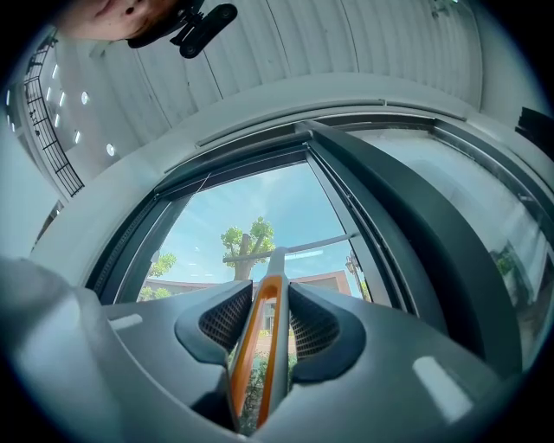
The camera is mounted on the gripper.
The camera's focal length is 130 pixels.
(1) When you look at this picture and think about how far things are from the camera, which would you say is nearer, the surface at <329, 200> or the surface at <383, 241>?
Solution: the surface at <383, 241>
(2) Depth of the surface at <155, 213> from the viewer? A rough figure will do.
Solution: around 540 mm
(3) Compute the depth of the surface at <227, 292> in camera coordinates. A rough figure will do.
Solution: around 75 mm
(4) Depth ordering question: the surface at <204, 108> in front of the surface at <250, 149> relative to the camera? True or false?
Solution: false
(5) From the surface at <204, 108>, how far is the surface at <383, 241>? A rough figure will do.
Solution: around 1625 mm
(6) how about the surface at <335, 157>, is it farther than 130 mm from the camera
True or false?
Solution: true
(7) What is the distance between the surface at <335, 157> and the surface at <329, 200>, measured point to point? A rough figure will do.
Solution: around 106 mm
